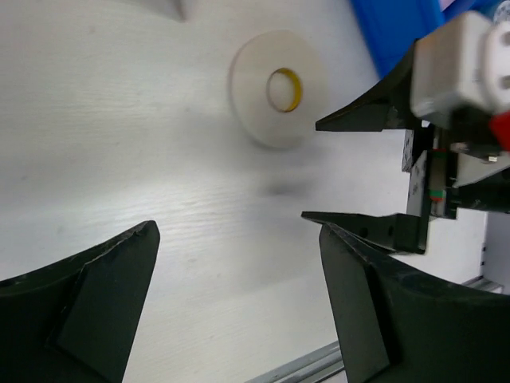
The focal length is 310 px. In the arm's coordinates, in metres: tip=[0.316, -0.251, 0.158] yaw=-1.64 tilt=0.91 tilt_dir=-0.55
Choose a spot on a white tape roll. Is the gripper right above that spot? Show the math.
White tape roll: pixel (279, 79)
Where the gripper would land: (160, 199)
Error right in the picture ≈ 0.118 m
Error up in the picture ≈ 0.111 m
Picture right, in the arm's axes = (cos(yaw), sin(yaw)) = (cos(-1.64), sin(-1.64)) = (-0.069, -0.998)
Picture up, in the arm's axes = (-sin(yaw), cos(yaw)) = (0.998, -0.069)
Move = error right · picture right + error up · picture up = 0.118 · (-0.069, -0.998) + 0.111 · (0.998, -0.069) = (0.103, -0.125) m
Goal = tip + move = (0.316, -0.251) + (0.103, -0.125) = (0.419, -0.376) m
Distance to move = √(0.103² + (-0.125)²) = 0.162 m
Lined up (within 0.02 m)? 0.162 ≥ 0.02, so no
